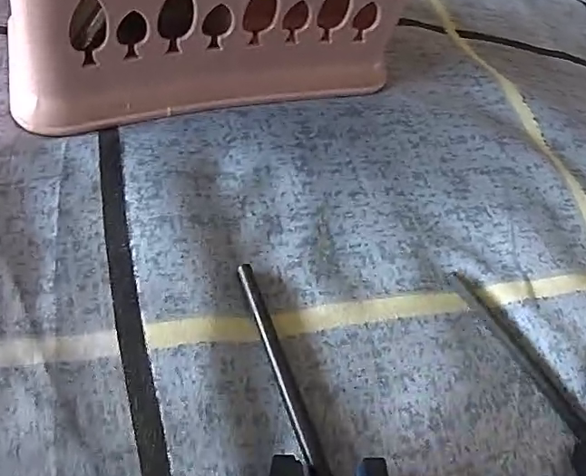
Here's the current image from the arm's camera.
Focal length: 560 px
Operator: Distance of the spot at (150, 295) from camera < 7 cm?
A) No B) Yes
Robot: A
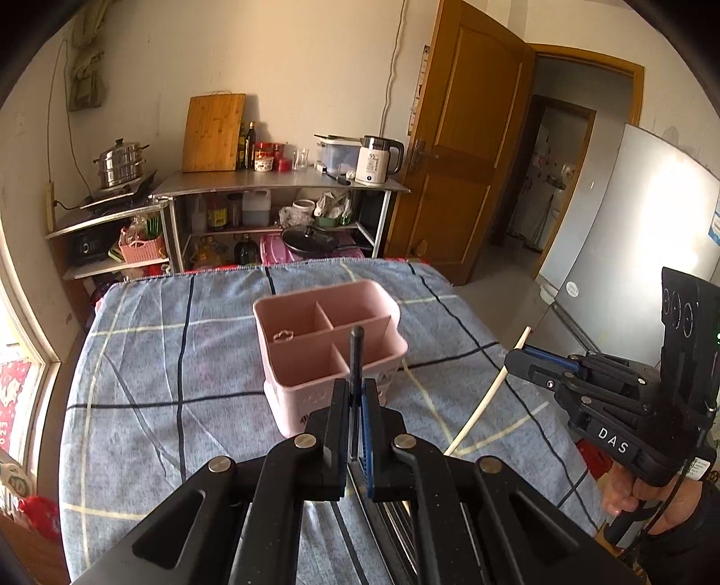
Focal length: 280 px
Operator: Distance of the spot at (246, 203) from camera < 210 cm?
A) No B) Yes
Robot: B
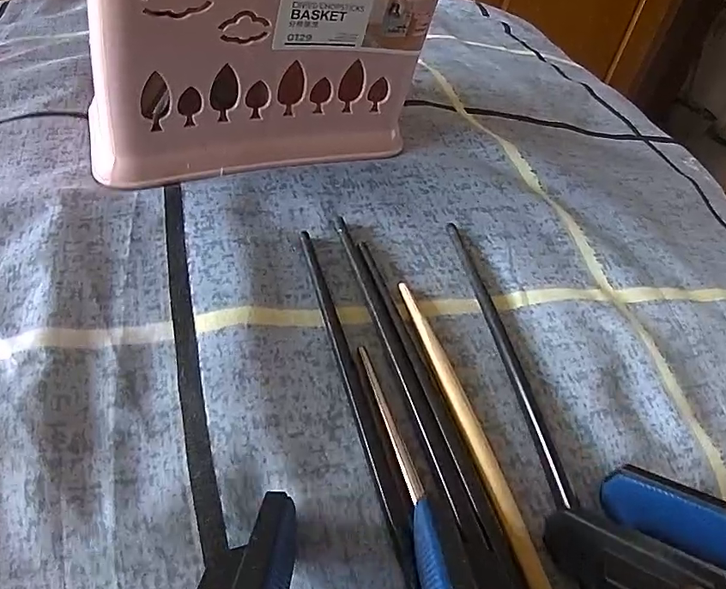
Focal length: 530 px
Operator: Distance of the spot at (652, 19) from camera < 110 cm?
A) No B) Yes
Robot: A
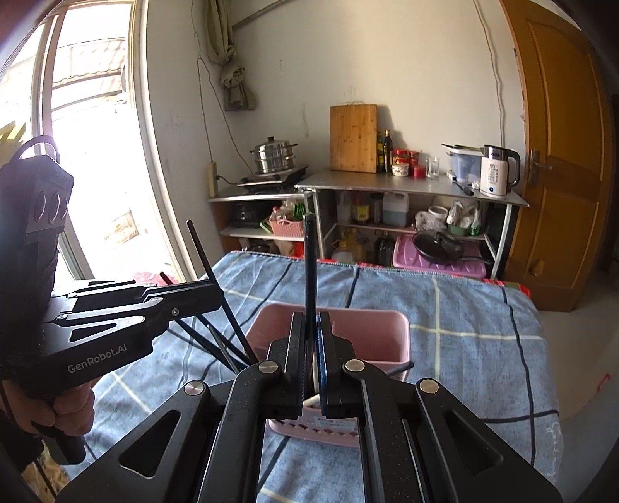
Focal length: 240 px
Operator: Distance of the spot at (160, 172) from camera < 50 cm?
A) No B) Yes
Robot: A
